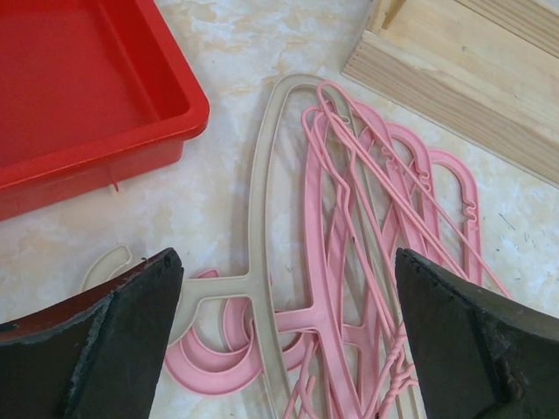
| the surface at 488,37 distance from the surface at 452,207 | 28.0 cm. |
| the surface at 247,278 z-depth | 28.4 cm. |
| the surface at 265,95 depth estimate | 37.6 cm. |
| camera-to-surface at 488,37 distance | 50.2 cm. |
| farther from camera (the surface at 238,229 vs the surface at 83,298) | The surface at 238,229. |
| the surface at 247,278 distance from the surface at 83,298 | 19.2 cm. |
